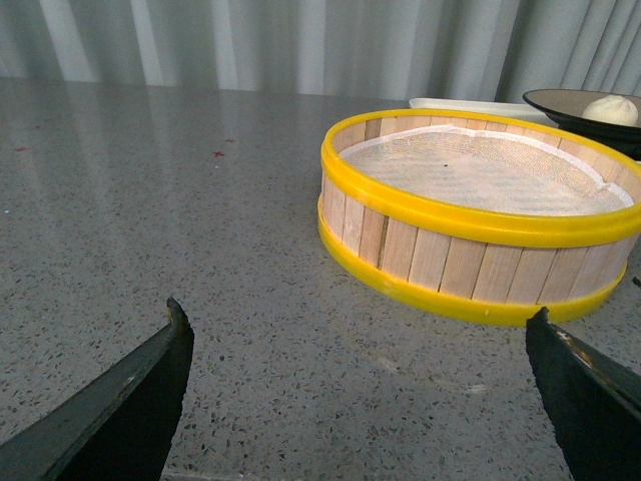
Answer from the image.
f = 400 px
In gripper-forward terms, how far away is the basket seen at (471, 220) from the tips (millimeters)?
It's 98 mm.
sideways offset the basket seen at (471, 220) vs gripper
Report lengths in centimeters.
I'd say 6.5 cm right.
